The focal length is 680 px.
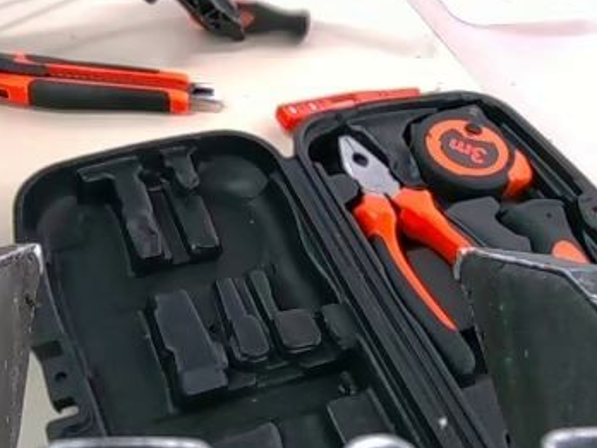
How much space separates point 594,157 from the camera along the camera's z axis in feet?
1.48

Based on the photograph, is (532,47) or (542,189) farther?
(532,47)

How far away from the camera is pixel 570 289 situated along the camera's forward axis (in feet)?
0.26

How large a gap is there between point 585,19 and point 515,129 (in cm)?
21.9

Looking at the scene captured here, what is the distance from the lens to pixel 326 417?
0.28 m

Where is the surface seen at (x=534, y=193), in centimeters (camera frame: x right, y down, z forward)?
(12.4, -1.6, 38.2)

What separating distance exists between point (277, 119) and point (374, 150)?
2.96 inches

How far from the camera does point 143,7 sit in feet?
1.65

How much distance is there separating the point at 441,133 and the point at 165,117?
6.44 inches

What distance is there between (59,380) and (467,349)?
0.553 ft

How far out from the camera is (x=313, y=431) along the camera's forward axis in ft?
0.89

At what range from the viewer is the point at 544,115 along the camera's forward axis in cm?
47.6

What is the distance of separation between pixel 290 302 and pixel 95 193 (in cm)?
11.7

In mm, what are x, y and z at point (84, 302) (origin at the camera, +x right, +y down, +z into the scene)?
(-99, 36, 308)

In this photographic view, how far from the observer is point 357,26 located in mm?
522

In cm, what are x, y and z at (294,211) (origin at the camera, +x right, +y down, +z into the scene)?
(-0.2, -0.6, 34.1)

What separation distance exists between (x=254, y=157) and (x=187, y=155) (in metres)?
0.04

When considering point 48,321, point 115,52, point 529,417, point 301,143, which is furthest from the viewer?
point 115,52

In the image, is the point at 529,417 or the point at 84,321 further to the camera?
the point at 84,321

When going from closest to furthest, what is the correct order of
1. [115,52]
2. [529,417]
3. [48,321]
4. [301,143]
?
[529,417], [48,321], [301,143], [115,52]

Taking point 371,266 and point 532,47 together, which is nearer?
point 371,266

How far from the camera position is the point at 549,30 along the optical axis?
1.813 feet

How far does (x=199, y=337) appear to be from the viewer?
283mm
